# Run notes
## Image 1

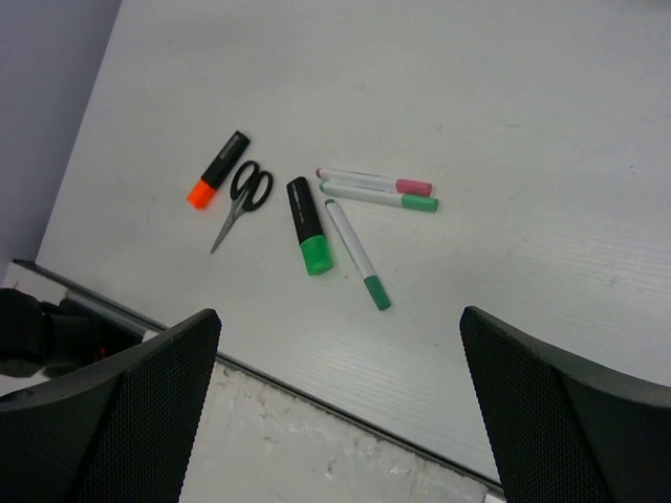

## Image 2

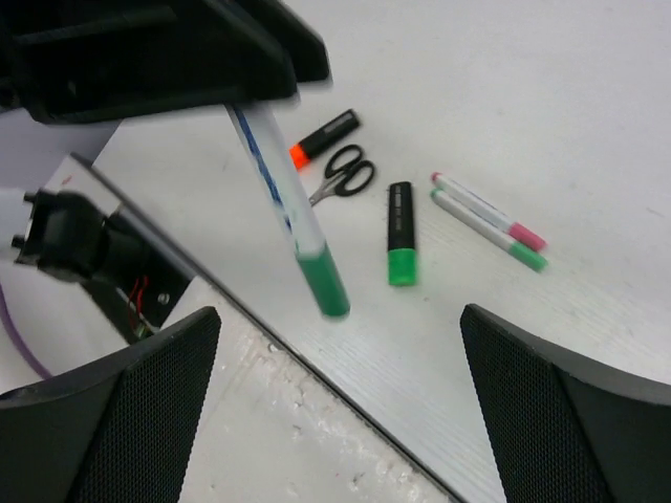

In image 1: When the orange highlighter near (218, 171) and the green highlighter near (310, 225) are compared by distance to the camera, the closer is the green highlighter.
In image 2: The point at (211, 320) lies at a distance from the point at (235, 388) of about 312 millimetres.
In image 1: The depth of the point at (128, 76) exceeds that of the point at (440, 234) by 300 millimetres.
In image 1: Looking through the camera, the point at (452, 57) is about 381 millimetres away.
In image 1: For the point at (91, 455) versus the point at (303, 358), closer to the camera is the point at (91, 455).
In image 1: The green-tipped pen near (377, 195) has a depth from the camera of 384 millimetres.
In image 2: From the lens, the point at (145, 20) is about 110 millimetres away.
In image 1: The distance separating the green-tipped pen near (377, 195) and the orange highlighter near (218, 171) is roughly 211 millimetres.
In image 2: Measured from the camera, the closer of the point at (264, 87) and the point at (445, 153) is the point at (264, 87).
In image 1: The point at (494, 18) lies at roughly 368 millimetres from the camera.
